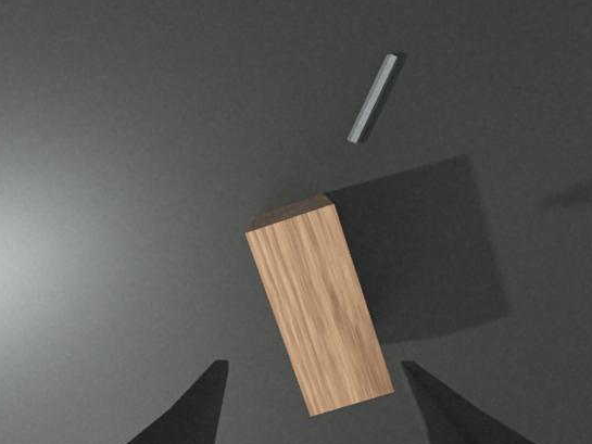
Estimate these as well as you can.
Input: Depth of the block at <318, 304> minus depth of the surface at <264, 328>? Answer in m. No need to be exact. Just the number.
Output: -0.07
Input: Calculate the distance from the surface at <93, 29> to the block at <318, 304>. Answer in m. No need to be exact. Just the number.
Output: 0.21
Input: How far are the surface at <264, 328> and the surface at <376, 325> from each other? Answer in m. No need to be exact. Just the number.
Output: 0.08
